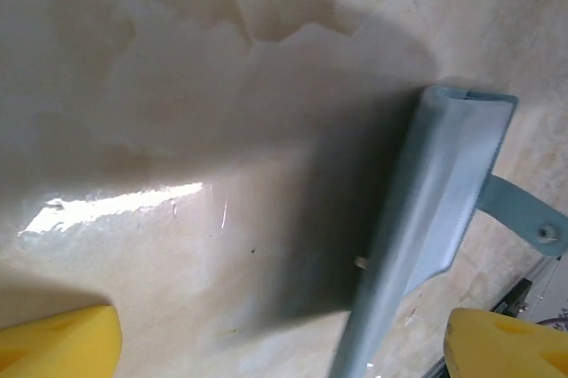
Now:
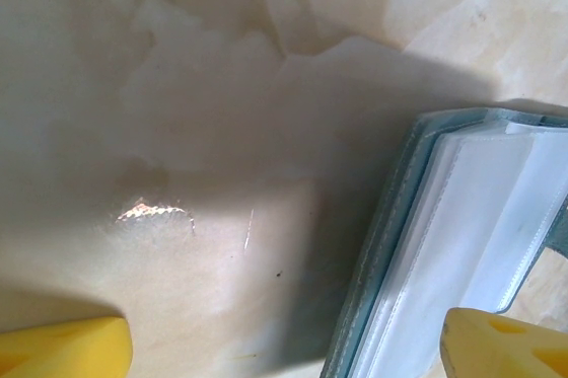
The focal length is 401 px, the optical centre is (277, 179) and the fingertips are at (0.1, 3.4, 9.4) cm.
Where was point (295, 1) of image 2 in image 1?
out of view
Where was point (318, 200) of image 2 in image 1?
[287, 178]
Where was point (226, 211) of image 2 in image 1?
[204, 192]
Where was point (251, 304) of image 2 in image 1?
[230, 281]
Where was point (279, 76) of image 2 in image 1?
[247, 62]
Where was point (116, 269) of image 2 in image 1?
[103, 256]
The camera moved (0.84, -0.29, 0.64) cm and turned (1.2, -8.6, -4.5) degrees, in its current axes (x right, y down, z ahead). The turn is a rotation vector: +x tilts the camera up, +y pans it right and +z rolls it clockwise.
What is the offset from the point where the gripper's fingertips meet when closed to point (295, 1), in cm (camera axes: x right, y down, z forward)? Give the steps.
Same point in image 1: out of view, so can't triangulate
Depth by eye ≈ 7.9 cm
Right of the camera = (x − centre x) × depth ÷ focal length = (295 − 277) × 7.9 ÷ 401 = 0.4 cm
Down from the camera = (y − centre y) × depth ÷ focal length = (1 − 179) × 7.9 ÷ 401 = -3.5 cm
From the fingertips = (right, down, depth) − fingertips = (0.4, -3.5, 7.9) − (0.1, 3.4, 9.4) = (0.3, -6.9, -1.5) cm
Between the fingers? no
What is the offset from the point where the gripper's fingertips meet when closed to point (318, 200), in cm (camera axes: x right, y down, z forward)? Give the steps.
Same point in image 1: (287, 178)
Lens distortion: small
Without the rotation = (287, 178) rotated by (-1.2, 8.6, 4.5) degrees = (348, 190)
Disparity in x = 348 − 318 = 30 px
Pixels from centre = 348 − 277 = 71 px
Depth = (focal length × move right − pixels from centre × move ahead) ÷ disparity = (401 × 0.84 − 71 × 0.64) ÷ 30 = (336.84 − 45.44) ÷ 30 = 291.4 ÷ 30 = 9.7 cm
Right of the camera = (x − centre x) × depth ÷ focal length = (318 − 277) × 9.7 ÷ 401 = 1.0 cm
Down from the camera = (y − centre y) × depth ÷ focal length = (200 − 179) × 9.7 ÷ 401 = 0.5 cm
From the fingertips = (right, down, depth) − fingertips = (1.0, 0.5, 9.7) − (0.1, 3.4, 9.4) = (0.9, -2.9, 0.3) cm
Between the fingers? no
